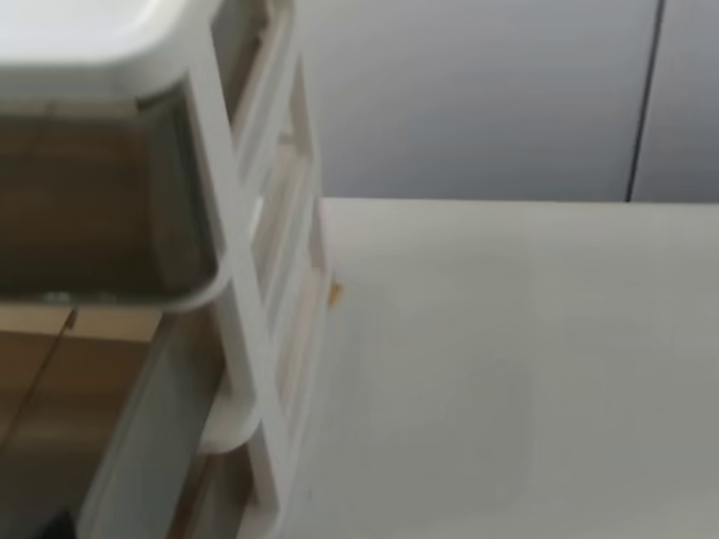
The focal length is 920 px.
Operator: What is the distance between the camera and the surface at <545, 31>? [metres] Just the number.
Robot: 0.702
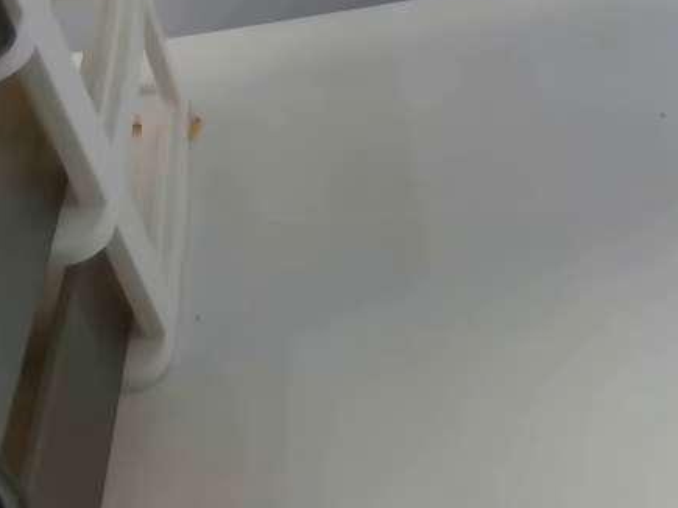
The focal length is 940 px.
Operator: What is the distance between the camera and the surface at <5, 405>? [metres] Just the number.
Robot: 0.320
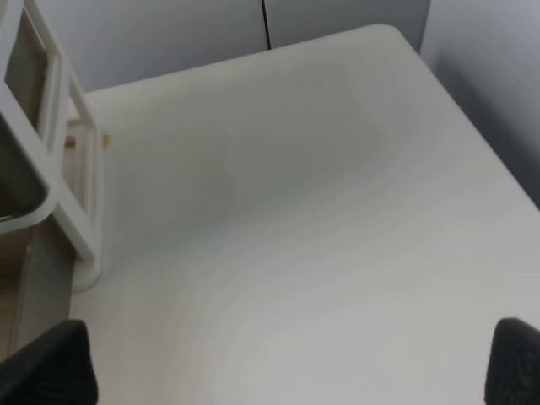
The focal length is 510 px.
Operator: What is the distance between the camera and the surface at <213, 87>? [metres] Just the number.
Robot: 0.613
